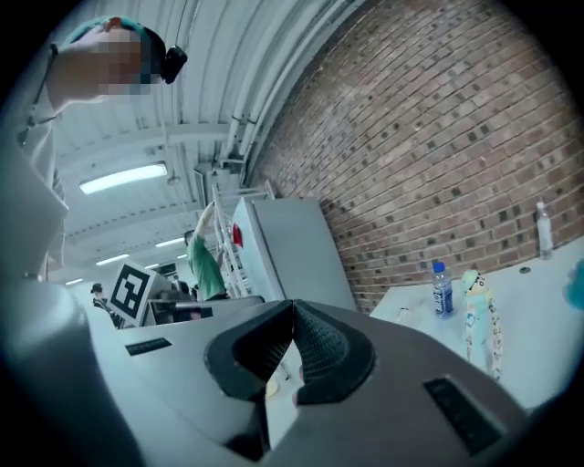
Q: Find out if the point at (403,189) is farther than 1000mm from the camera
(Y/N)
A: N.
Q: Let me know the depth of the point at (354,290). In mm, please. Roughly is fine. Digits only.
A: 941
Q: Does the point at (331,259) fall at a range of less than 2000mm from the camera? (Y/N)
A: Y.
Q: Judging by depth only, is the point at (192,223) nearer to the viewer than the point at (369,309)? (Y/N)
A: N.
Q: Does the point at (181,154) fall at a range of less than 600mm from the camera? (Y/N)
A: N.
